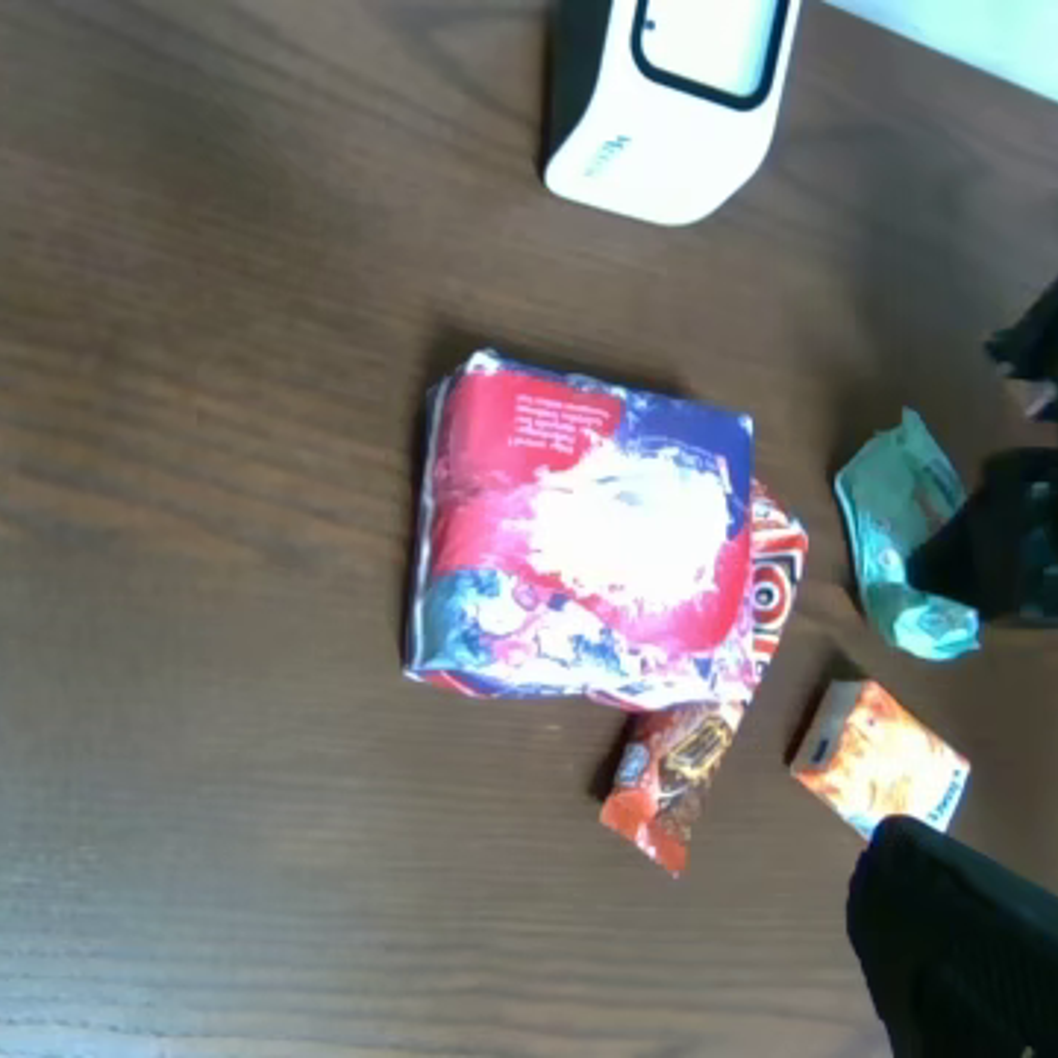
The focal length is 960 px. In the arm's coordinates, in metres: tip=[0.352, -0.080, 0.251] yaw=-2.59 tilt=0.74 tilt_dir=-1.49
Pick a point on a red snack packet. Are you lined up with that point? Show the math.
Red snack packet: at (683, 736)
Going straight down, the gripper lands at: (97, 755)
Gap right in the picture ≈ 0.225 m
Gap up in the picture ≈ 0.007 m
Picture right, in the arm's axes = (cos(yaw), sin(yaw)) = (cos(-2.59), sin(-2.59)) = (-0.852, -0.524)
Picture up, in the arm's axes = (-sin(yaw), cos(yaw)) = (0.524, -0.852)
Move = gap right × picture right + gap up × picture up = 0.225 × (-0.852, -0.524) + 0.007 × (0.524, -0.852) = (-0.188, -0.124) m
Target = tip + move = (0.352, -0.080) + (-0.188, -0.124) = (0.164, -0.204) m
Length of the move = √((-0.188)² + (-0.124)²) = 0.225 m
Lined up (within 0.02 m)? 0.225 ≥ 0.02, so no
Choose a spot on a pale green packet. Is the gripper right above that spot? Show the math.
Pale green packet: at (897, 483)
Going straight down, the gripper lands at: (97, 755)
Gap right in the picture ≈ 0.356 m
Gap up in the picture ≈ 0.126 m
Picture right, in the arm's axes = (cos(yaw), sin(yaw)) = (cos(-2.59), sin(-2.59)) = (-0.852, -0.524)
Picture up, in the arm's axes = (-sin(yaw), cos(yaw)) = (0.524, -0.852)
Move = gap right × picture right + gap up × picture up = 0.356 × (-0.852, -0.524) + 0.126 × (0.524, -0.852) = (-0.237, -0.294) m
Target = tip + move = (0.352, -0.080) + (-0.237, -0.294) = (0.115, -0.374) m
Length of the move = √((-0.237)² + (-0.294)²) = 0.378 m
Lined up (within 0.02 m)? 0.378 ≥ 0.02, so no
